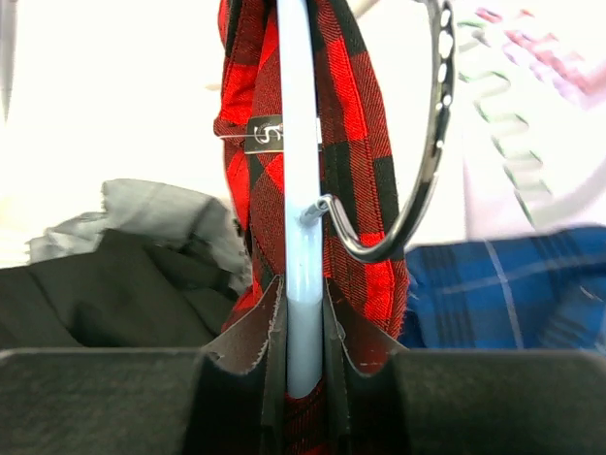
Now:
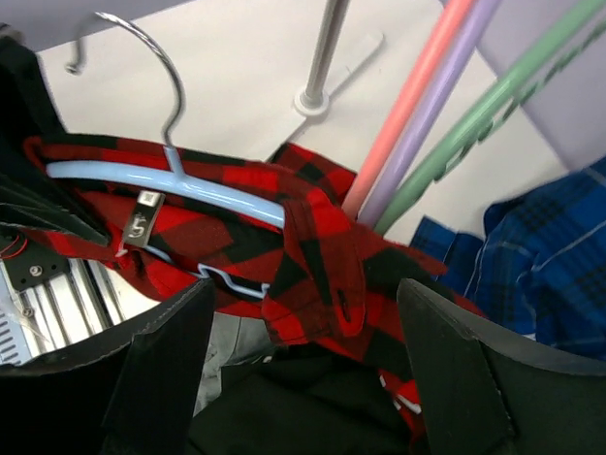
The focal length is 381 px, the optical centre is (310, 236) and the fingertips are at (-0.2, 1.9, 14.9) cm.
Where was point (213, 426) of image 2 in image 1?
[71, 269]
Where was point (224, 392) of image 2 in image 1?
[99, 249]
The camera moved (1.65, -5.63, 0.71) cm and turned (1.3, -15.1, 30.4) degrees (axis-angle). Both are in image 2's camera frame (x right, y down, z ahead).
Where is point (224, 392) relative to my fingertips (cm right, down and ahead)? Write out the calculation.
Same point in image 1: (99, 249)
Lens distortion: small
Corrected for the turn = (99, 249) rotated by (-1.3, 15.1, -30.4) degrees = (245, 327)
Disparity in y = 327 - 392 = -65 px
Pixels from centre = 327 - 236 = 91 px
Depth = (focal length * move down - pixels from centre * move ahead) / disparity = (381 * (-5.63) - 91 * 0.71) / (-65) = (-2145.03 - 64.61) / (-65) = -2209.64 / (-65) = 34.0 cm
Right of the camera: about -7.7 cm
Down from the camera: about 14.1 cm
Offset = (right, down, depth) - fingertips = (-7.7, 14.1, 34.0) - (-0.2, 1.9, 14.9) = (-7.5, 12.2, 19.1) cm
If I closed now, would that point be between the fingertips? no
